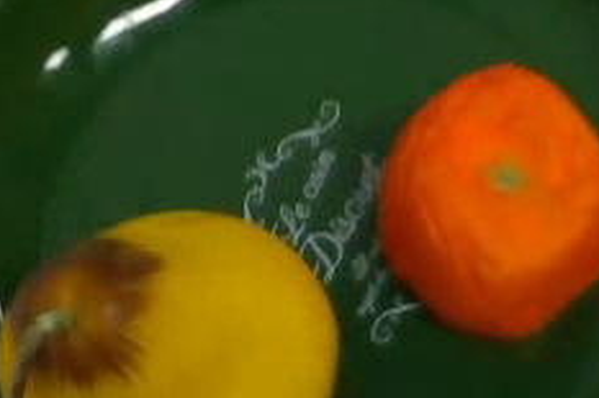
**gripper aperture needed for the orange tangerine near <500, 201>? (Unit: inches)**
2.4 in

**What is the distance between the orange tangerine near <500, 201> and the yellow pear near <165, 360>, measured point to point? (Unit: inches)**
3.6 in

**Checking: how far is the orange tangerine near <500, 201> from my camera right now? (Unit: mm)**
372 mm

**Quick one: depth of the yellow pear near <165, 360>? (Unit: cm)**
33.0 cm

